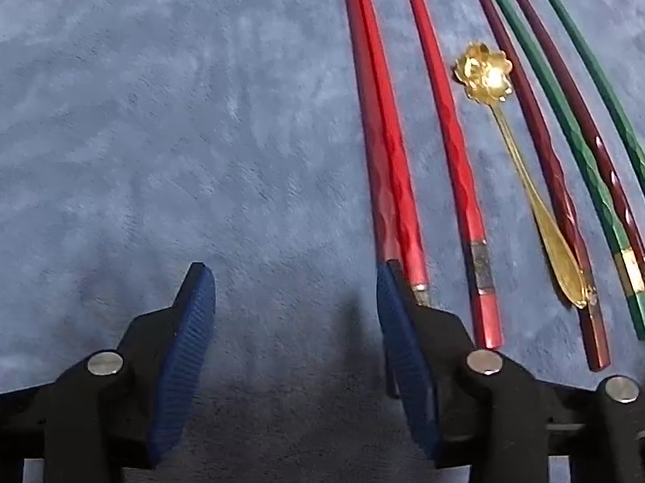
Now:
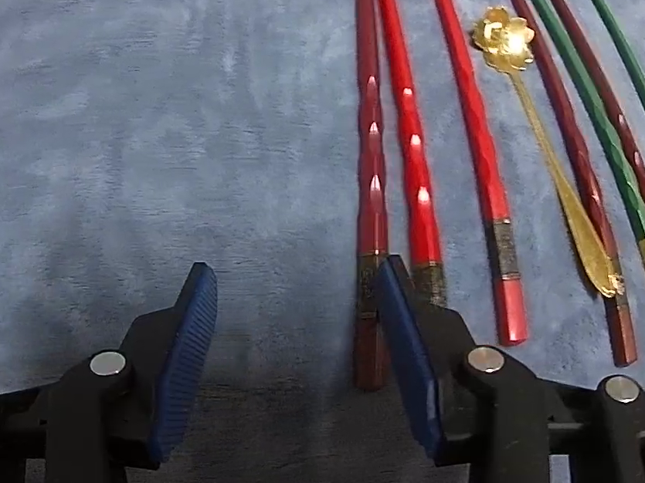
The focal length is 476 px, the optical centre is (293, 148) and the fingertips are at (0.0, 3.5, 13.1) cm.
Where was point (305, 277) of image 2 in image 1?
[303, 295]
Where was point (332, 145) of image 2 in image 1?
[325, 179]
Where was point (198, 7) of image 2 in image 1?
[205, 56]
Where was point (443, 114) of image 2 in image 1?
[426, 146]
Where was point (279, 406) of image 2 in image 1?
[280, 406]
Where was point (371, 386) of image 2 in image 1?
[364, 391]
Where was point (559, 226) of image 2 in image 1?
[535, 243]
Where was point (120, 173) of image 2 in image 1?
[140, 209]
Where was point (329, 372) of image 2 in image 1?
[325, 377]
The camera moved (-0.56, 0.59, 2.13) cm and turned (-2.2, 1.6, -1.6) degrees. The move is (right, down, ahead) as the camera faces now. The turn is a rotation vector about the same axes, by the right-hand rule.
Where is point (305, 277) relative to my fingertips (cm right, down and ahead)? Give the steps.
Same point in image 1: (303, 295)
Lens distortion: small
Without the rotation = (303, 295) rotated by (2.2, -1.6, 1.6) degrees = (286, 275)
Shift in x = 286 - 305 = -19 px
Pixels from centre = 286 - 293 = -7 px
Depth = (focal length * move right - pixels from centre * move ahead) / shift = (476 * (-0.56) - (-7) * 2.13) / (-19) = (-266.56 - (-14.91)) / (-19) = -251.65 / (-19) = 13.2 cm
Right of the camera = (x - centre x) * depth / focal length = (305 - 293) * 13.2 / 476 = 0.3 cm
Down from the camera = (y - centre y) * depth / focal length = (277 - 148) * 13.2 / 476 = 3.6 cm
Offset = (right, down, depth) - fingertips = (0.3, 3.6, 13.2) - (0.0, 3.5, 13.1) = (0.3, 0.1, 0.1) cm
Between the fingers? yes
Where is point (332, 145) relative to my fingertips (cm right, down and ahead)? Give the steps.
Same point in image 1: (325, 179)
Lens distortion: small
Without the rotation = (325, 179) rotated by (2.2, -1.6, 1.6) degrees = (311, 161)
Shift in x = 311 - 332 = -21 px
Pixels from centre = 311 - 293 = 18 px
Depth = (focal length * move right - pixels from centre * move ahead) / shift = (476 * (-0.56) - 18 * 2.13) / (-21) = (-266.56 - 38.34) / (-21) = -304.9 / (-21) = 14.5 cm
Right of the camera = (x - centre x) * depth / focal length = (332 - 293) * 14.5 / 476 = 1.2 cm
Down from the camera = (y - centre y) * depth / focal length = (145 - 148) * 14.5 / 476 = -0.1 cm
Offset = (right, down, depth) - fingertips = (1.2, -0.1, 14.5) - (0.0, 3.5, 13.1) = (1.2, -3.6, 1.4) cm
Between the fingers? no
